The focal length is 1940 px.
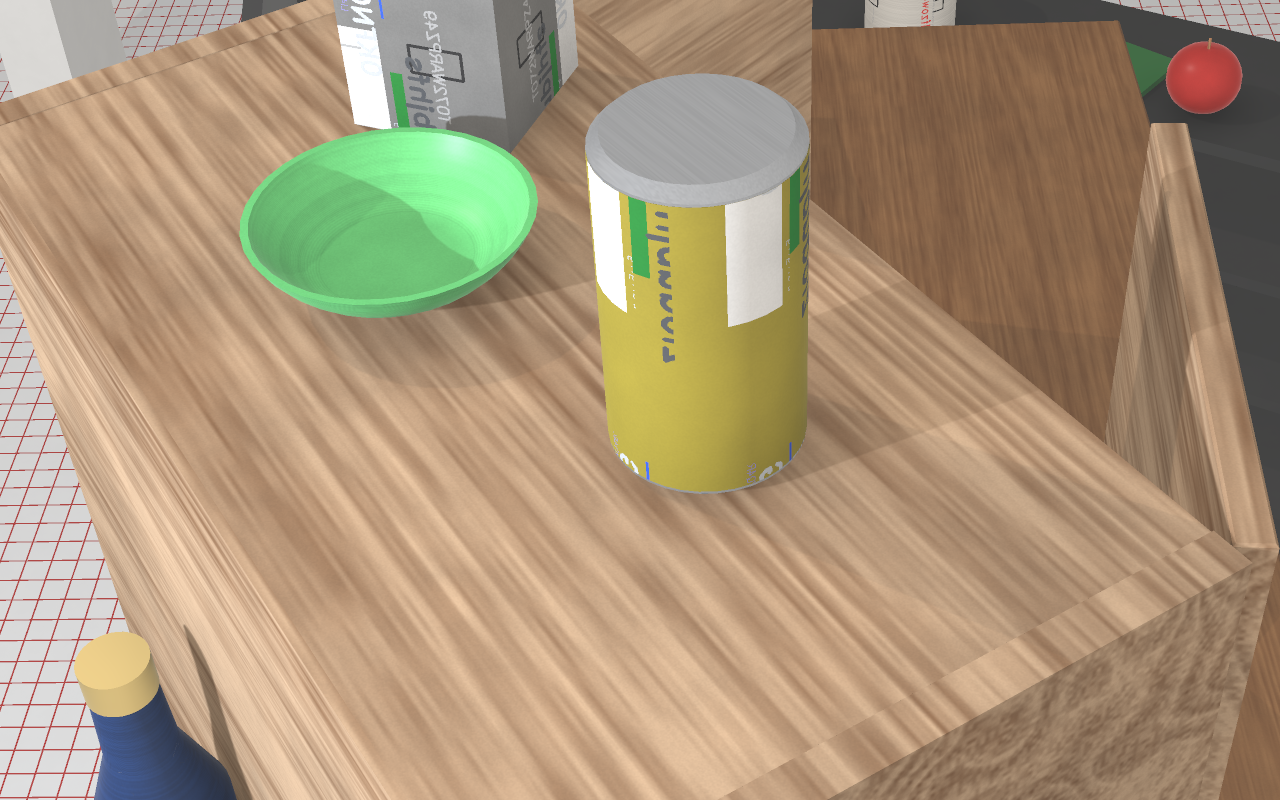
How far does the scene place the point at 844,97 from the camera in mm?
1463

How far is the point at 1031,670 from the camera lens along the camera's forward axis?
566 mm

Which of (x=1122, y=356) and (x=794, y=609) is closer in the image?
(x=794, y=609)

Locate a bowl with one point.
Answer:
[389,221]

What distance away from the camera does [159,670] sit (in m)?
0.964

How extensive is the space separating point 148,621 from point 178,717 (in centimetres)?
7.6

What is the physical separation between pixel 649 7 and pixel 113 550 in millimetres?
386

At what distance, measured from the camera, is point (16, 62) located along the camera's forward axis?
2898mm

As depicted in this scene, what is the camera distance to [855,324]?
688mm

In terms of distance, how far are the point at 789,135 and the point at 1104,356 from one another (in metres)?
0.712

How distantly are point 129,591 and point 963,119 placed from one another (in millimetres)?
753

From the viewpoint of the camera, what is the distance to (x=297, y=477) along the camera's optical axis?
644 mm

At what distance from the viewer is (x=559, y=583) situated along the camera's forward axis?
1.975 ft

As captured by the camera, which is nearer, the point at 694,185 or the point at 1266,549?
the point at 694,185

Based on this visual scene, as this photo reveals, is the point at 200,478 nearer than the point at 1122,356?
Yes

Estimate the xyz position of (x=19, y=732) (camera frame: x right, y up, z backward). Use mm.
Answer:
(-691, -370, -2164)

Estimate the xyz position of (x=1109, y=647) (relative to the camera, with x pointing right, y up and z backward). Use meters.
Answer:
(0.139, -0.073, -0.574)

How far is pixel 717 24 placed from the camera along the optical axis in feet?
3.488
